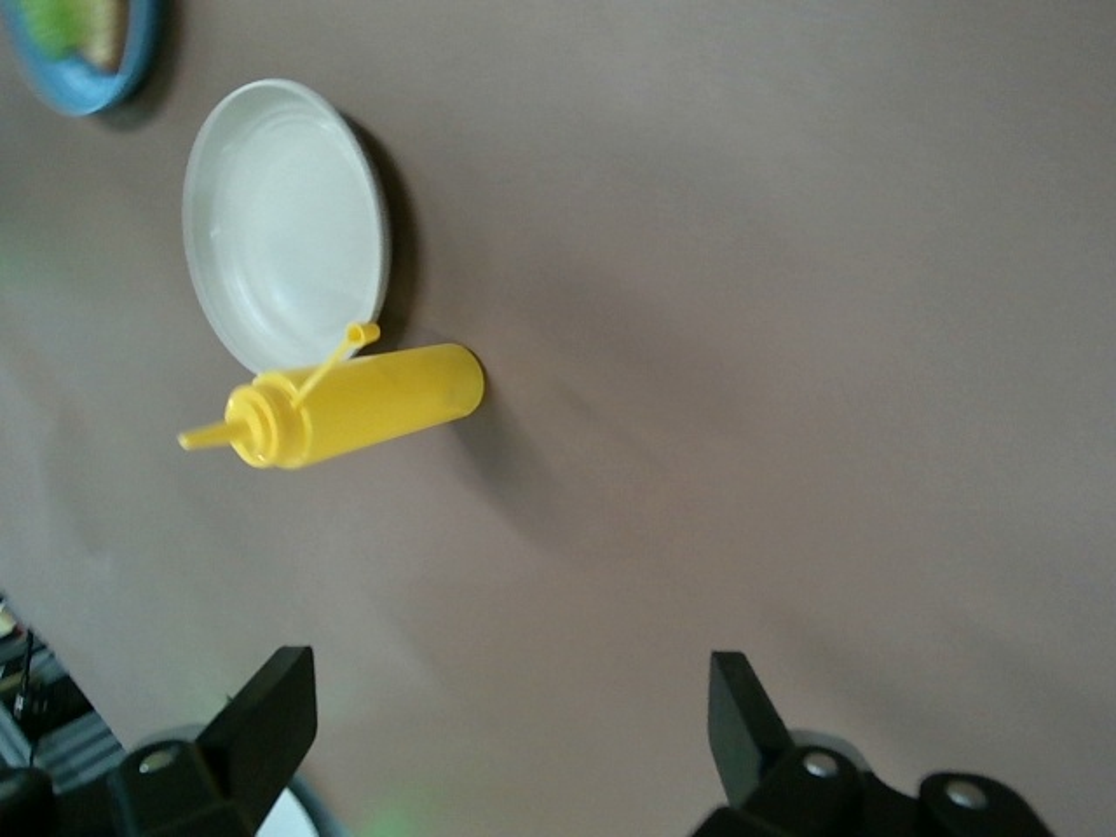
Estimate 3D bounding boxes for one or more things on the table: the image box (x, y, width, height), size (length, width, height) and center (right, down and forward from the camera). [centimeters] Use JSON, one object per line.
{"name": "yellow squeeze bottle", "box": [178, 324, 307, 145], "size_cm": [5.7, 4.5, 15.4], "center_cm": [-9.1, -1.4, 35.8]}

